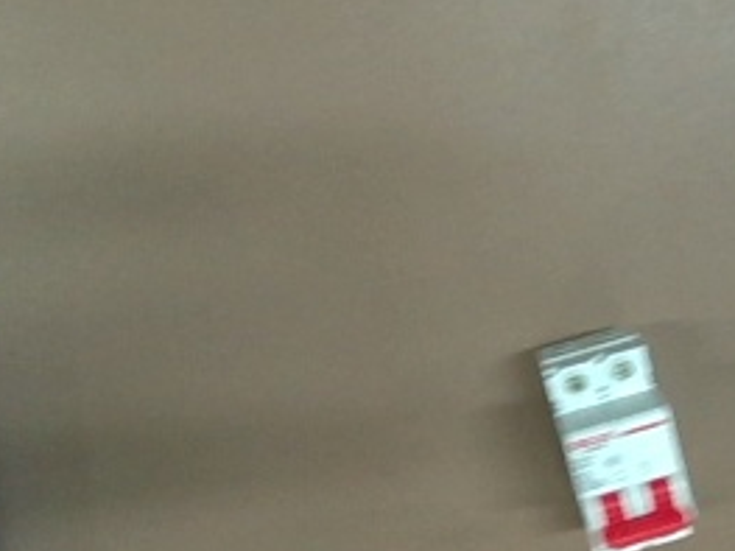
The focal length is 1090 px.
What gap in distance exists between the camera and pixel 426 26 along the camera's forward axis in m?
0.402

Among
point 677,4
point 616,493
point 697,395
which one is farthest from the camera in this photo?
point 697,395

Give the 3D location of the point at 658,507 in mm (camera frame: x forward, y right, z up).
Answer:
(359, 100, -80)

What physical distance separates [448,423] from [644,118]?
0.140 meters

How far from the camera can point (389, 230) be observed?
1.363ft

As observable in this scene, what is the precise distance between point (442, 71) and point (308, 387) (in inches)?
5.15

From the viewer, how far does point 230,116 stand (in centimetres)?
41.2

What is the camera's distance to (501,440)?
1.401 feet

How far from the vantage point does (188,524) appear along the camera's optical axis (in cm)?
44.2

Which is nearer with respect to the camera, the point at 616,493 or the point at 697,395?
the point at 616,493

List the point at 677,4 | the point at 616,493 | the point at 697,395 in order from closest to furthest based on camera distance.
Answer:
the point at 616,493
the point at 677,4
the point at 697,395

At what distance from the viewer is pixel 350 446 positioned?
0.432 metres

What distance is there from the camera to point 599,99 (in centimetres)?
40.1

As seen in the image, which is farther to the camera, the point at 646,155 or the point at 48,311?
the point at 48,311

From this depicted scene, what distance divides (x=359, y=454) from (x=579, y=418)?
0.328ft

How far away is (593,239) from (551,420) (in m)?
0.074

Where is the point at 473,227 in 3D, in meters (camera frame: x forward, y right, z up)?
(0.413, 0.041, 0.018)

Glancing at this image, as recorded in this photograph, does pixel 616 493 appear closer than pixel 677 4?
Yes

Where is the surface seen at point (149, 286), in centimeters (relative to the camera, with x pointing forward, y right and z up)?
(42.6, -8.0, -0.5)

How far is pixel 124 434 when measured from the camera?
0.437 metres

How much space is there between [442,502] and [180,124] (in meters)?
0.176

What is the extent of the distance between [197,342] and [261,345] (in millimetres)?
24

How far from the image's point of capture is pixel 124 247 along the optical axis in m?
0.423
